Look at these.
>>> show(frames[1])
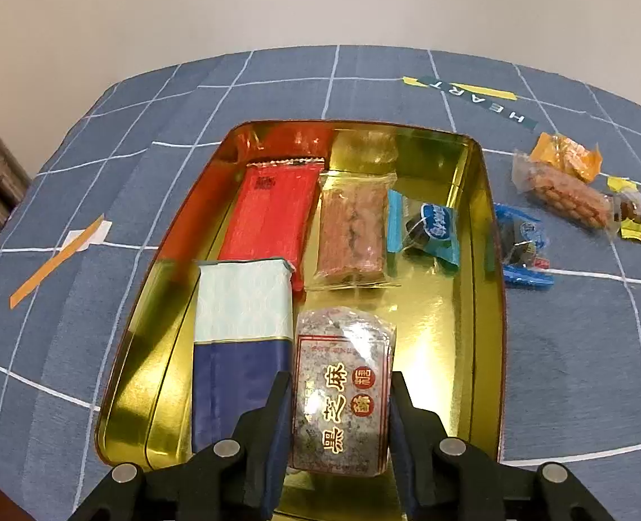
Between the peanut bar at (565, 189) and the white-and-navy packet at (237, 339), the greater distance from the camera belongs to the peanut bar.
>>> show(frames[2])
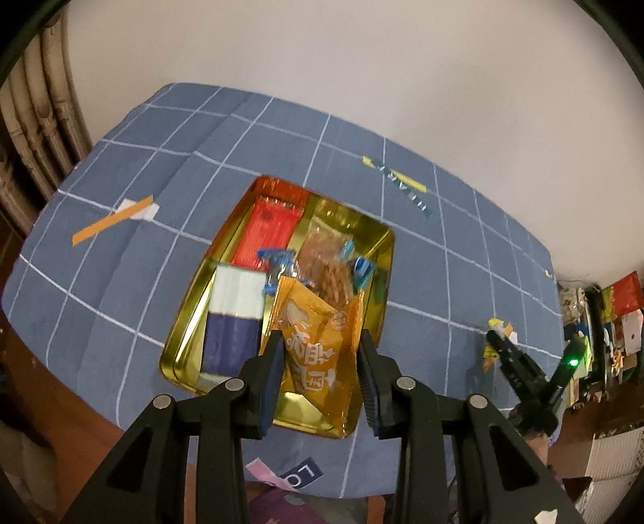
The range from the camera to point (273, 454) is 195 mm.
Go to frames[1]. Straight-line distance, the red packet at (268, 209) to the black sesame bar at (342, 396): 159 mm.
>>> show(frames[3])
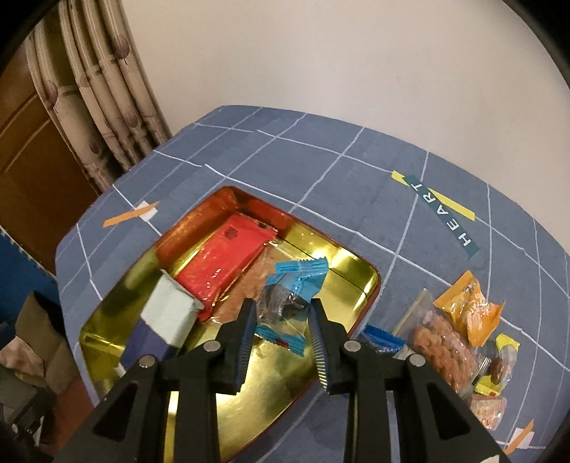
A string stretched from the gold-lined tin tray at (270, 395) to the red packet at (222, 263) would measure 127 mm.
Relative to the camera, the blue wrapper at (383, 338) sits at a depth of 143 mm.
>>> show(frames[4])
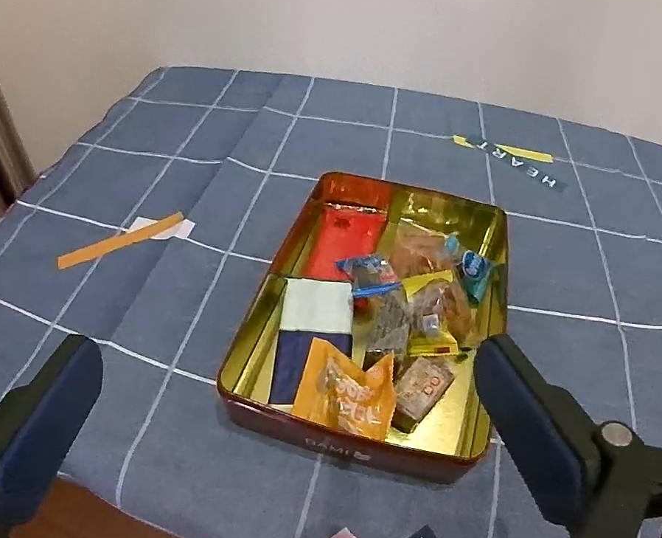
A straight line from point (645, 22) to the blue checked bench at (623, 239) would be 319 mm long.
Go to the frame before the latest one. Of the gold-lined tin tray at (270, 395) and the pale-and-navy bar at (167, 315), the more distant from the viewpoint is the pale-and-navy bar.
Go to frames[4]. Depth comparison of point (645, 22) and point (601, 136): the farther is point (601, 136).
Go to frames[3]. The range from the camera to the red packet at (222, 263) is 203 mm.
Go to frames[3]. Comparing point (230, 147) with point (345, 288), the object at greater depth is point (230, 147).
